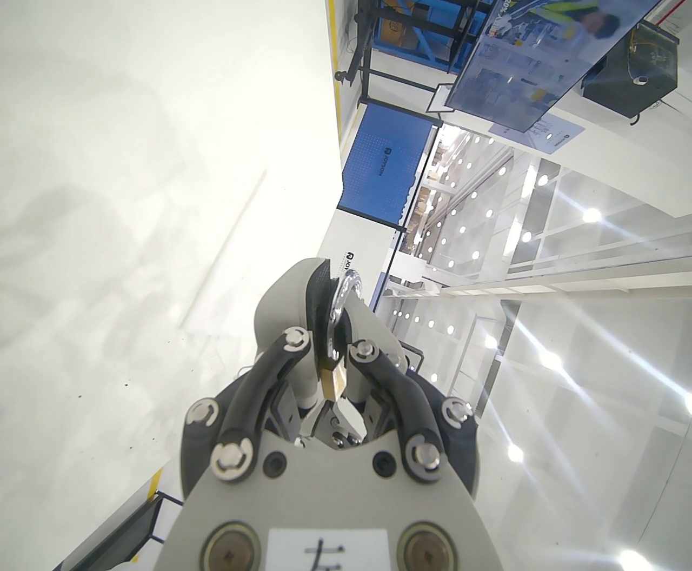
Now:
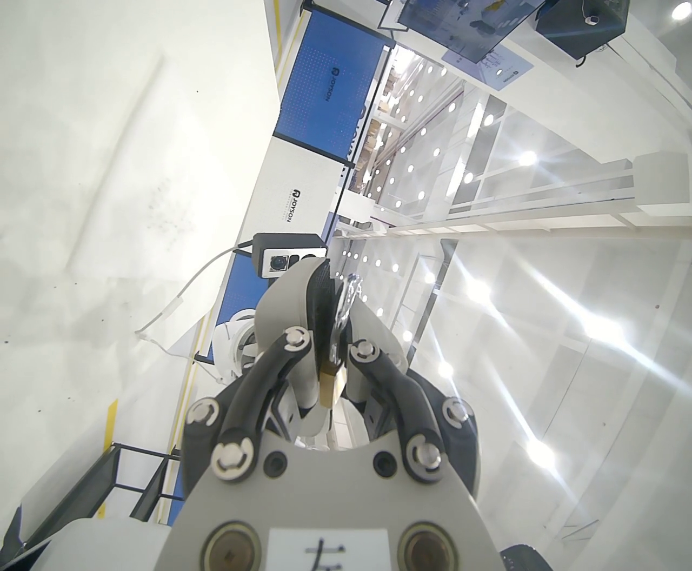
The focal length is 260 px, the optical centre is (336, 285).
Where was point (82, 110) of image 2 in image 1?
[213, 211]
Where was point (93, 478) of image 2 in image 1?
[132, 525]
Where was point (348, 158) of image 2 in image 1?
[399, 222]
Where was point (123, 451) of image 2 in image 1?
[164, 501]
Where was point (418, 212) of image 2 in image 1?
[473, 272]
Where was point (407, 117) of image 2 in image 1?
[457, 183]
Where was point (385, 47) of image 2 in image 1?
[433, 127]
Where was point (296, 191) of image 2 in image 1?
[350, 254]
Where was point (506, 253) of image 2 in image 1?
[579, 316]
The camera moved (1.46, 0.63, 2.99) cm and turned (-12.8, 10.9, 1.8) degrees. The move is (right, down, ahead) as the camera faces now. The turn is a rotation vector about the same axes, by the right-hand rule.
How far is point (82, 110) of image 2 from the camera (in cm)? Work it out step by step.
Match in image 1: (213, 211)
Lens distortion: too large to triangulate
Estimated depth ≈ 15.4 cm
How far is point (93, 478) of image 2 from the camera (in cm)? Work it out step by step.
Match in image 1: (132, 525)
Lens distortion: too large to triangulate
Estimated depth ≈ 148.2 cm
